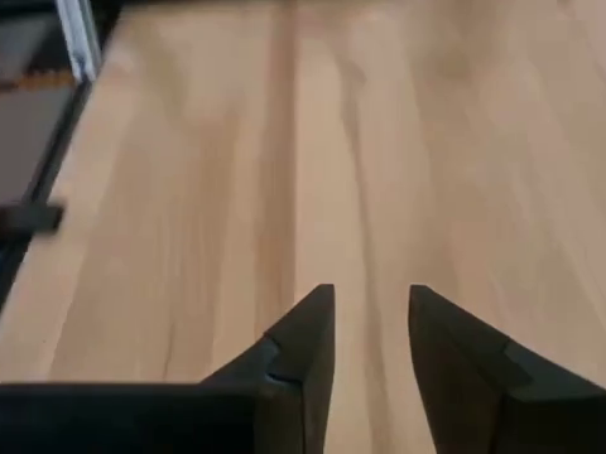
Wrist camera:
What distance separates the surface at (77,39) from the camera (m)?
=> About 0.38 m from the camera.
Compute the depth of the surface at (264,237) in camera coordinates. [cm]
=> It's about 26 cm away.
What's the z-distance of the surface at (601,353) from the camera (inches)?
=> Its depth is about 7 in.
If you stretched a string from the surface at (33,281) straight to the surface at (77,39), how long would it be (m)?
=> 0.23 m or so.
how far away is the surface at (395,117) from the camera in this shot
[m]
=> Close to 0.30 m.
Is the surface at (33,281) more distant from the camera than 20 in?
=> no
